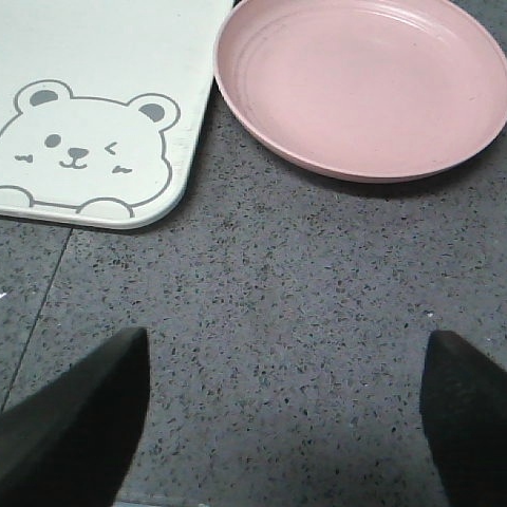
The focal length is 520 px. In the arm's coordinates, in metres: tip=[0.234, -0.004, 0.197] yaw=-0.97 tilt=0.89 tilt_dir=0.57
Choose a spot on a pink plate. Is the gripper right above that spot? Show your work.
Pink plate: pixel (364, 90)
Spot straight below the gripper: (271, 451)
Error right in the picture ≈ 0.058 m
Error up in the picture ≈ 0.239 m
Picture right, in the arm's axes = (cos(yaw), sin(yaw)) = (cos(-0.97), sin(-0.97)) = (0.565, -0.825)
Picture up, in the arm's axes = (-sin(yaw), cos(yaw)) = (0.825, 0.565)
Move = error right * picture right + error up * picture up = 0.058 * (0.565, -0.825) + 0.239 * (0.825, 0.565) = (0.230, 0.087) m
Goal = tip + move = (0.234, -0.004) + (0.230, 0.087) = (0.464, 0.083) m
Length of the move = sqrt(0.230^2 + 0.087^2) = 0.246 m
Lined up (within 0.02 m)? 0.246 >= 0.02, so no
